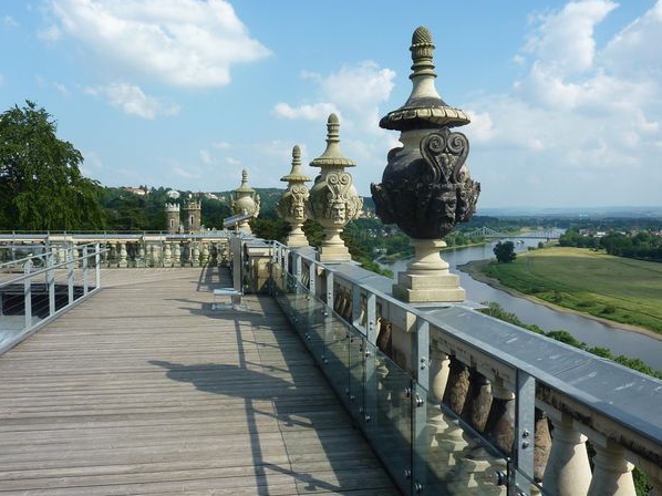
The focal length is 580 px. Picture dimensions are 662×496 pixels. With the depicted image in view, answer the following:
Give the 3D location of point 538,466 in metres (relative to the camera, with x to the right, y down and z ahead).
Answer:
(1.06, 1.12, 3.03)

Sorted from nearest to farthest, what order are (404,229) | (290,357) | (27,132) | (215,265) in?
(404,229), (290,357), (215,265), (27,132)

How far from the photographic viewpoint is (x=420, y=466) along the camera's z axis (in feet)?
11.0

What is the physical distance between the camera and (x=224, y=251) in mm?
18338

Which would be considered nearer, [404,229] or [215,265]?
[404,229]

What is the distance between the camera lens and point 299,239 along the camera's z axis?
11664 millimetres

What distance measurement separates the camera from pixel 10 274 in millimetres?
16338

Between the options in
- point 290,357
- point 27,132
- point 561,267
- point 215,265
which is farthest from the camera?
point 561,267

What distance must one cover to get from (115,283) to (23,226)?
26586mm

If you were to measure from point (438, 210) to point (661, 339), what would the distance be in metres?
39.9

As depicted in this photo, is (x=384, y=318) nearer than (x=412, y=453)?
No

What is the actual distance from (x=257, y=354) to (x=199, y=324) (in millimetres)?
2242

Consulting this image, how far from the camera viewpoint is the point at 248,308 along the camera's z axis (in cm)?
1038

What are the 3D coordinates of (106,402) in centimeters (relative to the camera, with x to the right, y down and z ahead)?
(-210, 145, 538)

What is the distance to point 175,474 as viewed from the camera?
390 centimetres

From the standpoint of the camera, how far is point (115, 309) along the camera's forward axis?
10.5m

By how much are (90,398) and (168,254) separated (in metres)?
12.8

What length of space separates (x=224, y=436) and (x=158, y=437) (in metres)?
0.51

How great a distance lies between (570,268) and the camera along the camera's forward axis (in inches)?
2272

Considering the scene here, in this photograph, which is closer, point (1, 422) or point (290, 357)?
point (1, 422)

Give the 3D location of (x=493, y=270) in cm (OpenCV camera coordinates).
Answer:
(1680, 234, 6060)

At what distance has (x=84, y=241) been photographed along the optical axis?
18.1 m

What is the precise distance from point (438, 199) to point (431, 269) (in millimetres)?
642
